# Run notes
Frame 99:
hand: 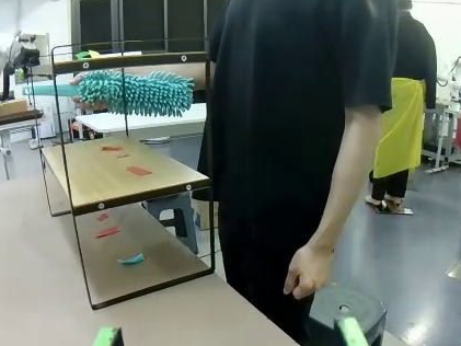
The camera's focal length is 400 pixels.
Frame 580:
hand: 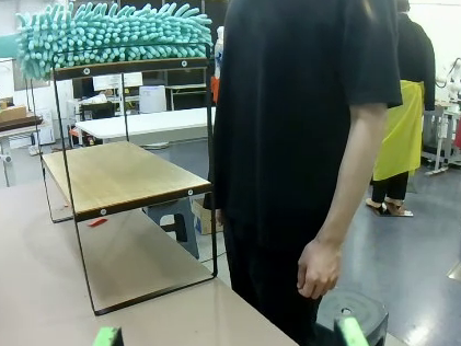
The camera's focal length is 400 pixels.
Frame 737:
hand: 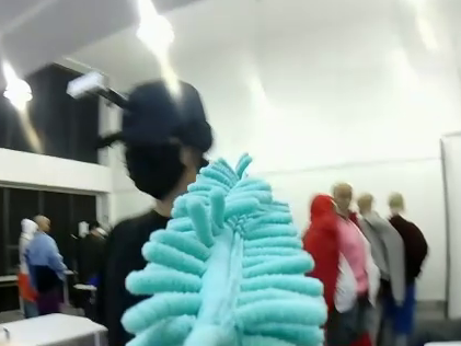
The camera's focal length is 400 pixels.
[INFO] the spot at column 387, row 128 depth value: 5.41m.
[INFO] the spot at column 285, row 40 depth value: 5.86m.
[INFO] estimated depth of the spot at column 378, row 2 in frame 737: 5.38m.
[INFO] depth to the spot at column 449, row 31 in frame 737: 5.06m.
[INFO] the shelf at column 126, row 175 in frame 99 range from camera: 0.60m.
